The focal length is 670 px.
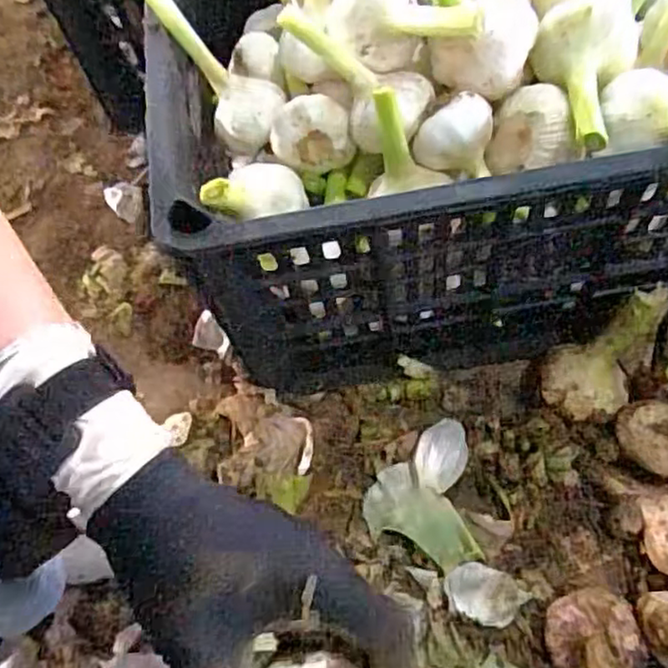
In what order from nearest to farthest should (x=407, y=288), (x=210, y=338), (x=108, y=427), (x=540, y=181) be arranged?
(x=108, y=427) → (x=540, y=181) → (x=407, y=288) → (x=210, y=338)

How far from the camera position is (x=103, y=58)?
2.038ft

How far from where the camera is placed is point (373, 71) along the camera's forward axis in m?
0.396

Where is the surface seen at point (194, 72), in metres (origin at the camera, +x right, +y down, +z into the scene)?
(-0.087, -0.166, 0.425)

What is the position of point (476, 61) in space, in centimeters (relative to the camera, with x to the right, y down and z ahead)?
(8.3, -15.8, 37.8)

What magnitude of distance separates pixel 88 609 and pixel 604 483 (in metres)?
0.363

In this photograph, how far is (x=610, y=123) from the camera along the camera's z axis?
353 millimetres

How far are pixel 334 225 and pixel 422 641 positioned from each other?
29.0 centimetres

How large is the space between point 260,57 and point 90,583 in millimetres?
383

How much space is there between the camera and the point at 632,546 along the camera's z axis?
453 millimetres

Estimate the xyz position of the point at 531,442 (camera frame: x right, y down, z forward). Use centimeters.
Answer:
(14.5, 7.8, 47.7)

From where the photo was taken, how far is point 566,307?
483mm

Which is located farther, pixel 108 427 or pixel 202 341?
pixel 202 341

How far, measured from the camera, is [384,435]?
0.494 m

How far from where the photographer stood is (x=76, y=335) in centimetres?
29.9

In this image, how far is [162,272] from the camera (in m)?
0.591

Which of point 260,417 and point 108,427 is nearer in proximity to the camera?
point 108,427

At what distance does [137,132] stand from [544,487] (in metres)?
0.505

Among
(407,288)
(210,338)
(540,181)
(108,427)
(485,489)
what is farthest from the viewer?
(210,338)

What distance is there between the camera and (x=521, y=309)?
475mm

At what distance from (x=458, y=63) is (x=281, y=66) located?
0.122 metres

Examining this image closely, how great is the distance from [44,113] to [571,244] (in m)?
0.557

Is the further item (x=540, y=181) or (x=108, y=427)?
(x=540, y=181)
